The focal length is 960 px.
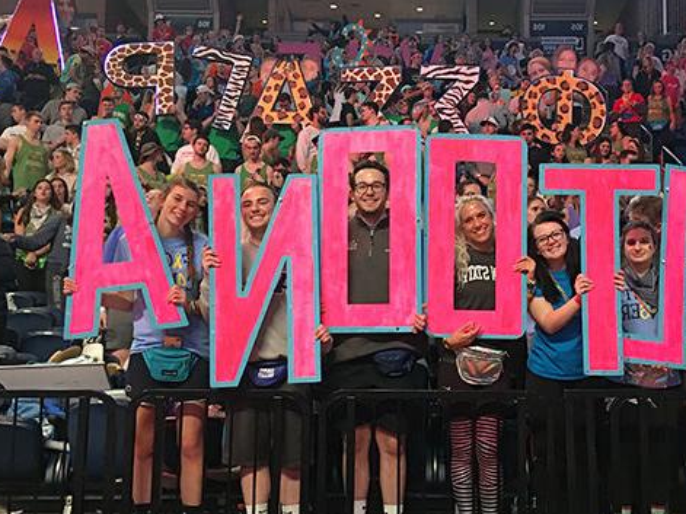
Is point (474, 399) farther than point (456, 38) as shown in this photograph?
No

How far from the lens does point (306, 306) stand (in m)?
5.07

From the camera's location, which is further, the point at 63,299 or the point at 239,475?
the point at 63,299

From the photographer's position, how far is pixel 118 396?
5.75m

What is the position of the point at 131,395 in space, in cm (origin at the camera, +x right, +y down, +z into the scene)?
(-105, 69, 490)

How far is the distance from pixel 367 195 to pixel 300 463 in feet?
4.80

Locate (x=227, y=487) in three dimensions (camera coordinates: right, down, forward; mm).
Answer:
(-555, 1117, 4692)

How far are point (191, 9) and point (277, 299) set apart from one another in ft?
75.4

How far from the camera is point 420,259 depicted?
5.13 metres

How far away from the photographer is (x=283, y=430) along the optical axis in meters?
4.76

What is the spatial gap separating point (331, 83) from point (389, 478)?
12.6 meters

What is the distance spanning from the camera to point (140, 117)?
489 inches

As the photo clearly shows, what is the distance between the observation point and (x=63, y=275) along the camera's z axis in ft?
30.0

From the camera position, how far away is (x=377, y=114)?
12.1 metres

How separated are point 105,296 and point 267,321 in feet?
3.44

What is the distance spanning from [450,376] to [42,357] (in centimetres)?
410

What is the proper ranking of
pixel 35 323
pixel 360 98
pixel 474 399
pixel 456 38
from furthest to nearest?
pixel 456 38
pixel 360 98
pixel 35 323
pixel 474 399

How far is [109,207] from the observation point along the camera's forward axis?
822 centimetres

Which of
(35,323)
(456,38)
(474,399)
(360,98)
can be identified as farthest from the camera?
(456,38)

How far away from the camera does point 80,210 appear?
5588 millimetres

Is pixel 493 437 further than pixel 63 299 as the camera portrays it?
No

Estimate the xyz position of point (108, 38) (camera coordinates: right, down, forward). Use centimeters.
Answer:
(-497, -465, 2132)

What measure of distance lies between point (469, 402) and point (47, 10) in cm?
1479
